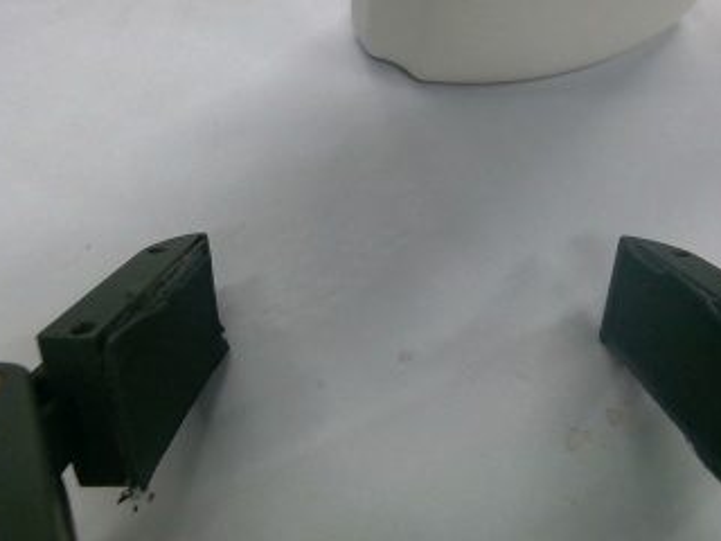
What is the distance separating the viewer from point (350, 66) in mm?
133

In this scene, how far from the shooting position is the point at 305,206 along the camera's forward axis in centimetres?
11.6

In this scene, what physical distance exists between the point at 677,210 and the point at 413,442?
0.084m

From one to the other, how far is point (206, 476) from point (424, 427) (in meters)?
0.042

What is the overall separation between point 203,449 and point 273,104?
3.36 inches

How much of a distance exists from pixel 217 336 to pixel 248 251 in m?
0.022

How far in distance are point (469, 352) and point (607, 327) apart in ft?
0.092

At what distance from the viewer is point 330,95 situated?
130 mm

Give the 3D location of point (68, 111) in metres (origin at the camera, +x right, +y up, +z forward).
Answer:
(-0.075, 0.041, 0.128)

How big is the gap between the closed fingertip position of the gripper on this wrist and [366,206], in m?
0.026

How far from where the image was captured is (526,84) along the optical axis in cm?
13.1

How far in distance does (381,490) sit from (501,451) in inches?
0.94

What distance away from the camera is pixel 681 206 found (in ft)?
0.375

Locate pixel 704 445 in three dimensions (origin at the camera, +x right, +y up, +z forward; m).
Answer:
(0.049, -0.025, 0.067)

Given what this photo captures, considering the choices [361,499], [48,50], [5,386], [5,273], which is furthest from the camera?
[48,50]

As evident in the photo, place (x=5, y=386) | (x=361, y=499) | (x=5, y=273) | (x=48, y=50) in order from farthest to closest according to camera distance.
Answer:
1. (x=48, y=50)
2. (x=5, y=273)
3. (x=361, y=499)
4. (x=5, y=386)

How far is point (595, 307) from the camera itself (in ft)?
0.341

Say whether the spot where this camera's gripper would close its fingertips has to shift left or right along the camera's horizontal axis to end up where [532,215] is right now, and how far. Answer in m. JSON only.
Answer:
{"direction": "right", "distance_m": 0.026}

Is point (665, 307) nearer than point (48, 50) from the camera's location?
Yes

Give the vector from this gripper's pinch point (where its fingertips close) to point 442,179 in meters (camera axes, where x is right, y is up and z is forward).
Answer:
(0.005, 0.029, 0.007)

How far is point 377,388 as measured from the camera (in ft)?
0.321

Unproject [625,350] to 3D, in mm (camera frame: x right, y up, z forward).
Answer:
(48, -14, 86)

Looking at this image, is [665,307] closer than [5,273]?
Yes

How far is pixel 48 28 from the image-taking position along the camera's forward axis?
14.0 cm

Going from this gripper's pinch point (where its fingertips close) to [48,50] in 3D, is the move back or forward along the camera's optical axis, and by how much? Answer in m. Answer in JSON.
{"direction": "forward", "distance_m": 0.025}

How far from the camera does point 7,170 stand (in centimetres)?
12.1

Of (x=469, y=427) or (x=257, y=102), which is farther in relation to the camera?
(x=257, y=102)
